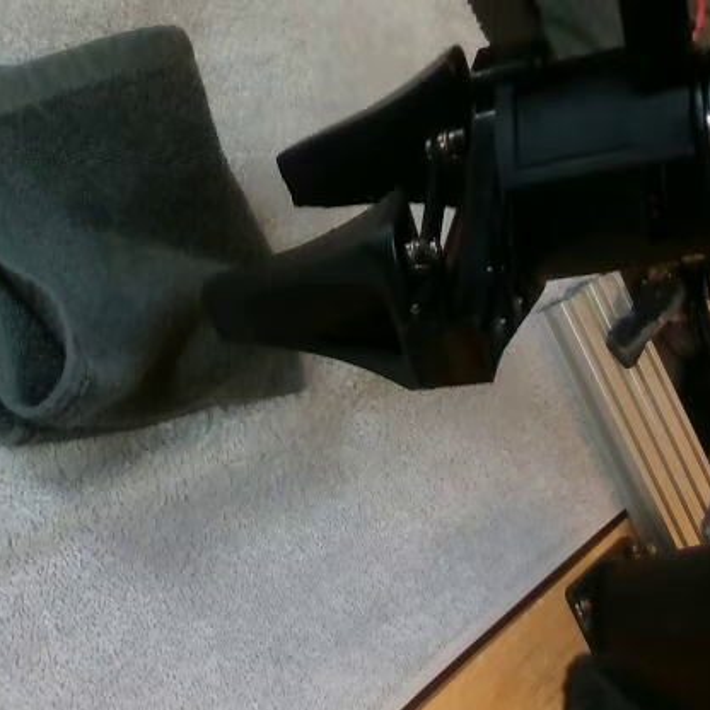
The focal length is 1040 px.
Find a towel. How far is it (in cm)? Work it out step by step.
Pixel: (69, 183)
Endpoints: (41, 59), (138, 424)
Size in the image = sqrt((138 - 41)**2 + (424 - 59)**2) = 378 px
True size ~ 14.0 cm
Depth = focal length * true size / size in the image = 1040 * 14.0 / 378 = 38.5 cm
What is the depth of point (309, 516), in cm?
45.0
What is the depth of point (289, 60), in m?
0.528
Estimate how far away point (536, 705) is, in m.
0.503
